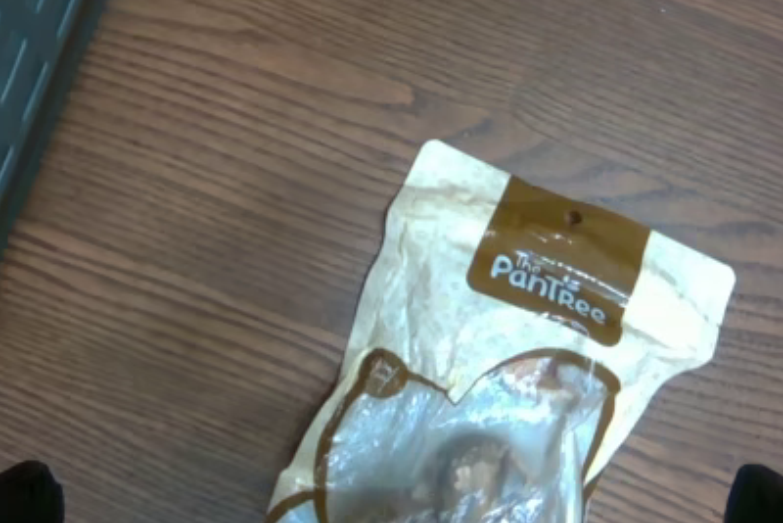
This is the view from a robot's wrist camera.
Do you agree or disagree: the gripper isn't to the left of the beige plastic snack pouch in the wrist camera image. disagree
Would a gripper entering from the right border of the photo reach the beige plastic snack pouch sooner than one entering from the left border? yes
